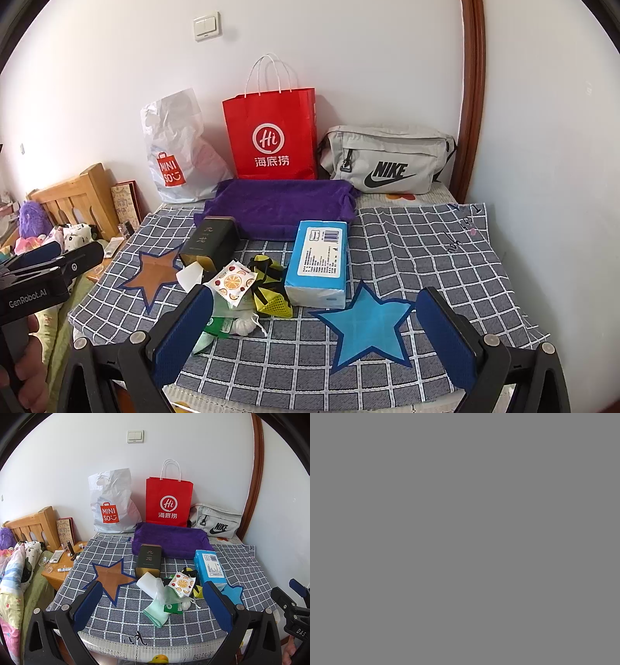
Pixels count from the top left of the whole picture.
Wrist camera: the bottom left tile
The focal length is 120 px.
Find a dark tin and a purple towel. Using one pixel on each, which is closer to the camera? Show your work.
Dark tin: pixel (149, 559), depth ≈ 38.4 cm
Purple towel: pixel (170, 539), depth ≈ 57.7 cm
Compare the depths: 38.4 < 57.7
Closer: dark tin
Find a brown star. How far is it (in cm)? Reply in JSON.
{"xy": [114, 578], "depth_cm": 38.5}
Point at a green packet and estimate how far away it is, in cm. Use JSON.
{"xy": [172, 609], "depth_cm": 28.4}
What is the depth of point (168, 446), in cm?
46.1
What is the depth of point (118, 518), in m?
0.517
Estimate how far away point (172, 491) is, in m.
0.515
